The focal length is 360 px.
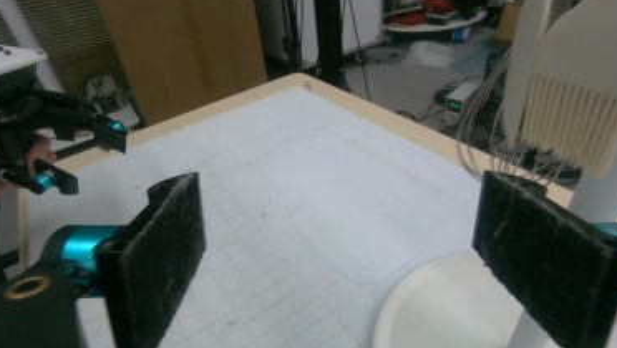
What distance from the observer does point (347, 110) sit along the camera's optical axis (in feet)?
2.102

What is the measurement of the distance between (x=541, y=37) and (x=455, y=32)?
291.9 centimetres

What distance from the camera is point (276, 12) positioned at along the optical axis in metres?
2.225

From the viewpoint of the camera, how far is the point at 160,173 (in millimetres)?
543

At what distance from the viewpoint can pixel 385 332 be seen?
0.293 metres

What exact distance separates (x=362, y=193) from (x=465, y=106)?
1.428 metres

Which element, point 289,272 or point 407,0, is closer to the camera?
point 289,272

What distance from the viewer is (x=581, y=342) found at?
0.064m

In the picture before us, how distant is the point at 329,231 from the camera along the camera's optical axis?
407mm

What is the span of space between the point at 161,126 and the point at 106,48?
2013 millimetres

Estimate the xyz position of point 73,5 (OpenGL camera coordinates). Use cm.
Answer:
(-138.6, 99.4, -209.9)

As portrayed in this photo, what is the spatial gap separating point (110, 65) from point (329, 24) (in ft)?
5.464

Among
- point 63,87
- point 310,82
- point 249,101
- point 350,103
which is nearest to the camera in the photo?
point 350,103

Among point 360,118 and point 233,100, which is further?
point 233,100

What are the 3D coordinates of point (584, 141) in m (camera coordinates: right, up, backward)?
(0.099, 0.012, -0.130)

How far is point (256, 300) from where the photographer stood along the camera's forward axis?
343mm

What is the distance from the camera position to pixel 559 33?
12.4cm

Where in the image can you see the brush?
[589, 88]
